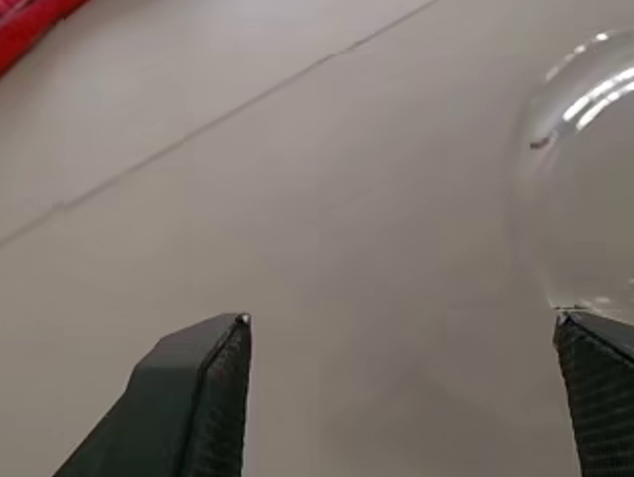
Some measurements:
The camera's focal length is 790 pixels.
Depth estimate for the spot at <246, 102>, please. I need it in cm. 29.0 cm
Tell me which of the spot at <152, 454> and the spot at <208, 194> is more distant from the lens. the spot at <208, 194>
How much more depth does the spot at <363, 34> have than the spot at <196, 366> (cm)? 23.0 cm
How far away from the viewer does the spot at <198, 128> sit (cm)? 28.5 cm
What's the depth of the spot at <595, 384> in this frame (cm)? 8.8 cm
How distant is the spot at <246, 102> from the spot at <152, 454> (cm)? 23.4 cm
